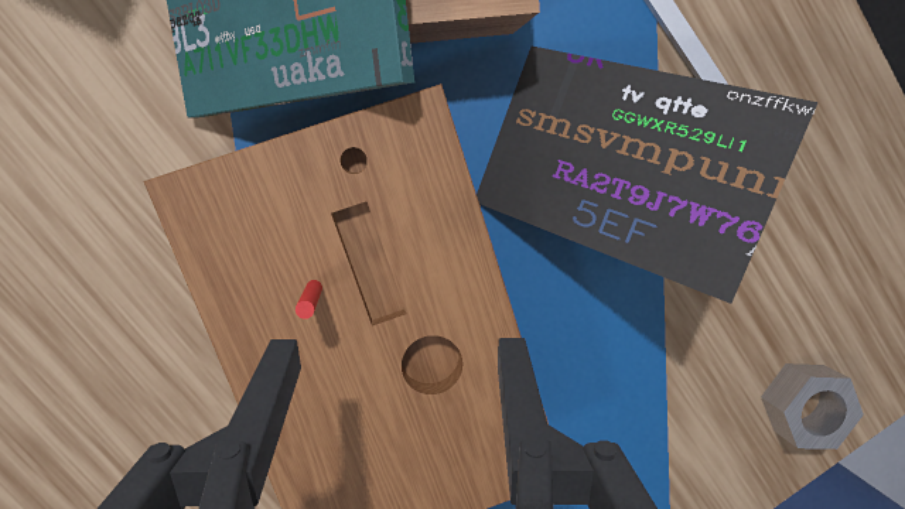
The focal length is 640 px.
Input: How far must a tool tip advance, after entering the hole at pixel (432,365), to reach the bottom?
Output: 1.2 centimetres
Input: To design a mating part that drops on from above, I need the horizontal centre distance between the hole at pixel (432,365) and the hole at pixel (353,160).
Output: 8.7 centimetres
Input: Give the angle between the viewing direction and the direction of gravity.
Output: 12°
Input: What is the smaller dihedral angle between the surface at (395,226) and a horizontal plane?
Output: 0°
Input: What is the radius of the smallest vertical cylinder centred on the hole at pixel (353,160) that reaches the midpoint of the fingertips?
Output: 5.3 centimetres
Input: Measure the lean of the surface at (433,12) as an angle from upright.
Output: 90°
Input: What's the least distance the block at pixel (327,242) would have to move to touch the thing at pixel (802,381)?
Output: 12.4 centimetres
